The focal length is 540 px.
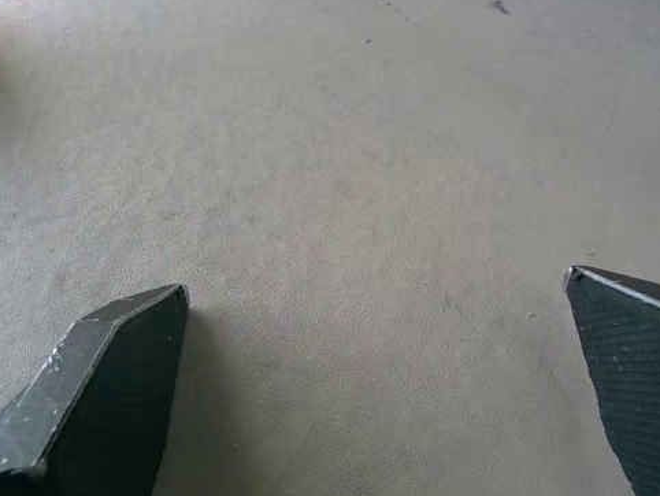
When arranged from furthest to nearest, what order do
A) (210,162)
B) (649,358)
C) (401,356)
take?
(210,162), (401,356), (649,358)

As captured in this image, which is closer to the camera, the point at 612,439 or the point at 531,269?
the point at 612,439

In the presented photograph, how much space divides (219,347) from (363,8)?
128 millimetres

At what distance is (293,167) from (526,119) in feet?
0.220

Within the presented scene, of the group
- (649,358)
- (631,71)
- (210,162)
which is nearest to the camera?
(649,358)

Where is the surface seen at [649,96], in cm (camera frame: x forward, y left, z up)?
(16.1, -9.5, 4.5)

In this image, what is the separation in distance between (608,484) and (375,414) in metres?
0.040

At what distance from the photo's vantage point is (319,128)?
139mm

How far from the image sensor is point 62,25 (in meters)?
0.159

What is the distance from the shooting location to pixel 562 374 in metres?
0.100

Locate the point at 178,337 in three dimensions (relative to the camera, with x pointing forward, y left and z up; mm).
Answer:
(91, 26, -15)

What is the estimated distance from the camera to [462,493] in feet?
0.281

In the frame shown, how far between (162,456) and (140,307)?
24 mm

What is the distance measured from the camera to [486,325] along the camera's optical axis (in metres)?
0.106

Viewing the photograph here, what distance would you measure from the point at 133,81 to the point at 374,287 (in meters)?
0.087

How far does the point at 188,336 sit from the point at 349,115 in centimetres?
7.4

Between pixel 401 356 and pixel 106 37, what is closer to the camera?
pixel 401 356

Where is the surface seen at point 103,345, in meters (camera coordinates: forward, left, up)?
(0.067, 0.028, -0.012)

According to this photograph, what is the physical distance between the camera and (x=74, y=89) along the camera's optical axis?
0.140 meters

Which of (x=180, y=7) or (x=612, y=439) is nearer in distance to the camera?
(x=612, y=439)

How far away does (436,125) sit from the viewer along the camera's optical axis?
0.143m

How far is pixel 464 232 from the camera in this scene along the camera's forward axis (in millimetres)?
120

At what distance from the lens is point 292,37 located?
0.164 m
